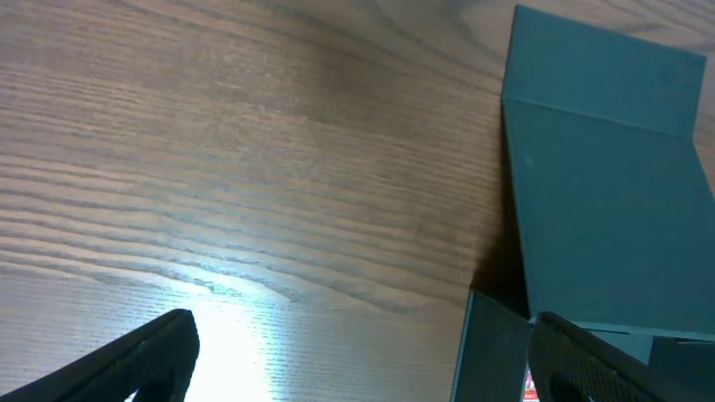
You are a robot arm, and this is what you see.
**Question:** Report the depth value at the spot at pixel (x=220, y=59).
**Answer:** That's 26.4 cm.

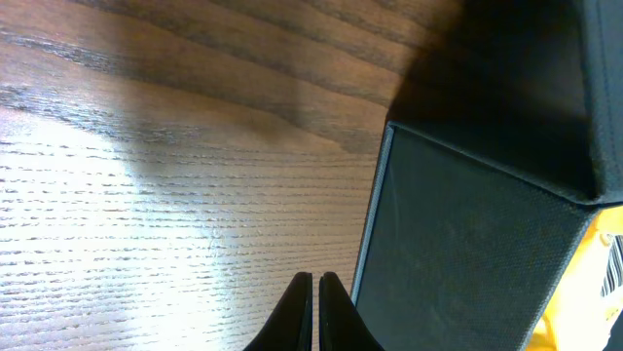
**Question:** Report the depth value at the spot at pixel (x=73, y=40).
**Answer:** That's 8.6 cm.

